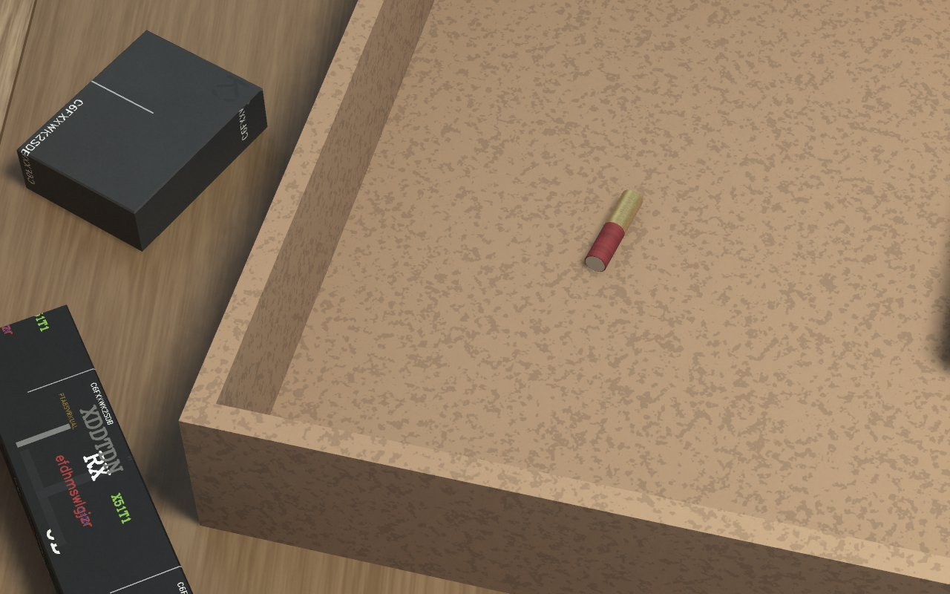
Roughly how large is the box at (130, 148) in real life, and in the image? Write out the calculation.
Real size ≈ 9.9 cm
Opposite edges: (69, 211), (215, 64)
Size in pixels = sqrt((215 - 69)^2 + (211 - 64)^2) = 207 px
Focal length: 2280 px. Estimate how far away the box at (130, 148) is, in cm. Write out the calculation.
Depth = focal length * real size / size in pixels = 2280 * 9.9 / 207 = 109.0 cm
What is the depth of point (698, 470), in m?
0.964
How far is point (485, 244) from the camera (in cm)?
104.4
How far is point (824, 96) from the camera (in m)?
1.099
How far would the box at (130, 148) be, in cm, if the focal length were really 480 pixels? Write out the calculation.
Depth = focal length * real size / size in pixels = 480 * 9.9 / 207 = 23.0 cm
